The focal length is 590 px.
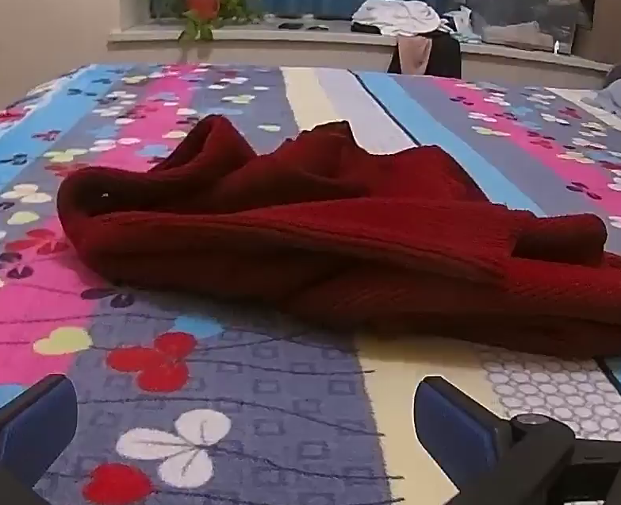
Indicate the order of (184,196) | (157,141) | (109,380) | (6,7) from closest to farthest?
(109,380) → (184,196) → (157,141) → (6,7)

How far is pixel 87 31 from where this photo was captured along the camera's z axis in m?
1.897

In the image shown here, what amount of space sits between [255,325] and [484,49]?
1945mm

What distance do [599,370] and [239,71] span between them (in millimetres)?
1268

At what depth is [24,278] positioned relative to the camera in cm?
48.8

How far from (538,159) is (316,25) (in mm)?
1461

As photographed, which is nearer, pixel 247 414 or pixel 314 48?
pixel 247 414

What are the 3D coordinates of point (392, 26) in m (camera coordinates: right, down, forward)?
(0.321, -0.836, 2.079)

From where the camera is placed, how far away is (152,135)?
92.7cm

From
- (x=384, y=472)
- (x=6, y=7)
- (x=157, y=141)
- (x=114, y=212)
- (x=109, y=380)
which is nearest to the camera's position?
(x=384, y=472)

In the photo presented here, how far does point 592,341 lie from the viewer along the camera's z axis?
0.423 m

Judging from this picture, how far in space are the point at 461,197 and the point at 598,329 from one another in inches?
9.15

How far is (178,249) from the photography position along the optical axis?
0.461 meters

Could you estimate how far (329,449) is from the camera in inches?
13.28

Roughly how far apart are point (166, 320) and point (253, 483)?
0.590 feet

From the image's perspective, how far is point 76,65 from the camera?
1.943 meters

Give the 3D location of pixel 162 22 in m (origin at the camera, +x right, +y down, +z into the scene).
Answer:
(-0.550, -0.873, 2.071)

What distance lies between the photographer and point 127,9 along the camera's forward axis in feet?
6.508

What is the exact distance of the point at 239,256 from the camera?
1.467ft

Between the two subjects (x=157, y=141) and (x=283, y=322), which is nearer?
(x=283, y=322)

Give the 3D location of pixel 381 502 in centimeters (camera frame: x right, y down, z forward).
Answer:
(4.1, 13.5, 30.0)

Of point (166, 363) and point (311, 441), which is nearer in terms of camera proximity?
point (311, 441)

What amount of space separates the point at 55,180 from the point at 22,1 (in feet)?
4.929
